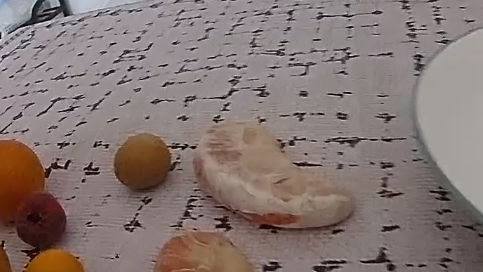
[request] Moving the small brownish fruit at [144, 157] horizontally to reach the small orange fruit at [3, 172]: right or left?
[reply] Left.
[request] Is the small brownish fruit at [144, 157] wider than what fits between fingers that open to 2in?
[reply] No.
